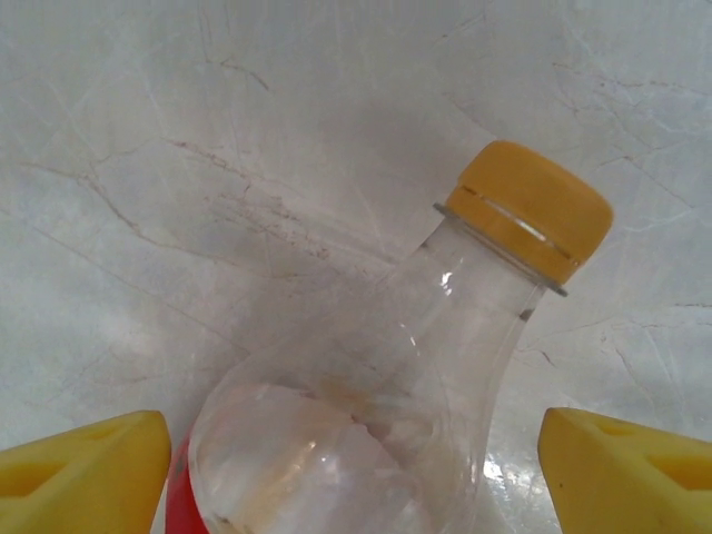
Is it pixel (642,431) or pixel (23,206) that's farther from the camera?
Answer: Pixel (23,206) is farther.
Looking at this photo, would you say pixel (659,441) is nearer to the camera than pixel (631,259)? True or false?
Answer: true
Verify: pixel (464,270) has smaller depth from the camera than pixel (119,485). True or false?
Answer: false
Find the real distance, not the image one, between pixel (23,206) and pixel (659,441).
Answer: I get 0.170 m.
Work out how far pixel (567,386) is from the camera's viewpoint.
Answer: It's roughly 0.138 m from the lens.
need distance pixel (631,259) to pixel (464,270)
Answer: approx 0.048 m
